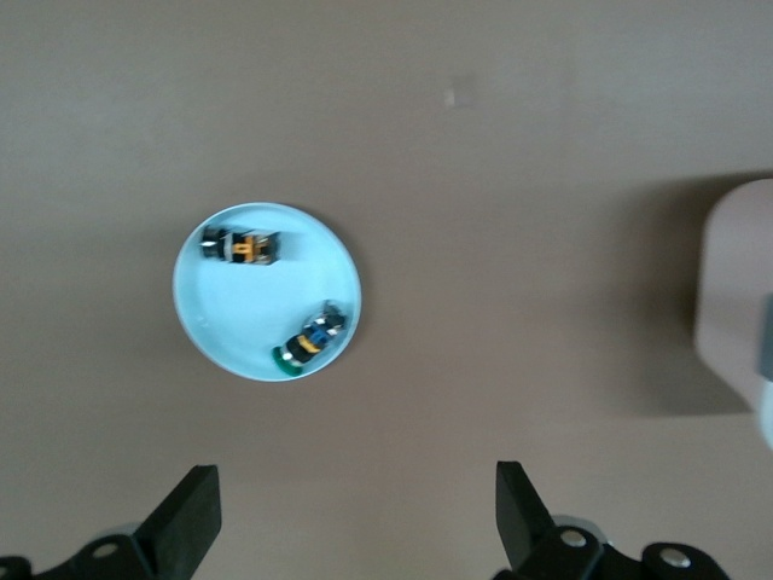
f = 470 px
Euclidean distance, fingertips → the light blue plate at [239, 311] in millimeters? A rough figure will do. Digits only.
353
